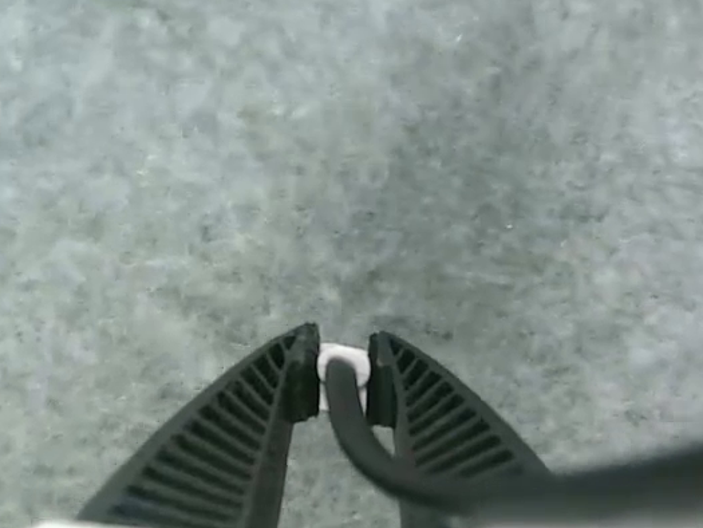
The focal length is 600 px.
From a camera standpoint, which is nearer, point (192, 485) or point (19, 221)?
point (192, 485)

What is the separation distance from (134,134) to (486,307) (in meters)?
0.115

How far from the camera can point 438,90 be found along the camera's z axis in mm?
184

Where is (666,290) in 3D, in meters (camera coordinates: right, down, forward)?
(0.098, 0.008, 0.184)

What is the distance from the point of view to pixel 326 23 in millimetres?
183

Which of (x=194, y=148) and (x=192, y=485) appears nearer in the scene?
(x=192, y=485)

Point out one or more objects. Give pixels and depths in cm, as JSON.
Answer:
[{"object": "plug", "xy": [342, 378], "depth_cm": 12.3}]

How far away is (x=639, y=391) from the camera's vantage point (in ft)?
0.596

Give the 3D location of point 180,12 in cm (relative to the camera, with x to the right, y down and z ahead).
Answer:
(-5.0, -7.4, 18.1)

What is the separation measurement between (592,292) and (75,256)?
15.2 centimetres

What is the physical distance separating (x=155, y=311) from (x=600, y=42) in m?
0.159

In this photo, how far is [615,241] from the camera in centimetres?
18.4

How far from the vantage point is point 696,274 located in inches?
7.29

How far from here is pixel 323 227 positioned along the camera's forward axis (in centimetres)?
17.9

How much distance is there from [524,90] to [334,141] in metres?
0.062

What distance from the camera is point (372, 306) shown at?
178 mm

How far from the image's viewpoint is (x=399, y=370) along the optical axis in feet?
0.402
